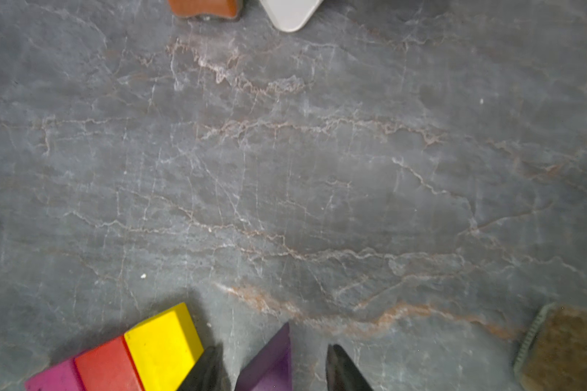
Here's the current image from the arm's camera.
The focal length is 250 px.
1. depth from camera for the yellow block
12.8 cm
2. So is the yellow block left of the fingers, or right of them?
left
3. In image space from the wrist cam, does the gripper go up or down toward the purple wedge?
down
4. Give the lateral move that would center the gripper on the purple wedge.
left by 0.4 cm
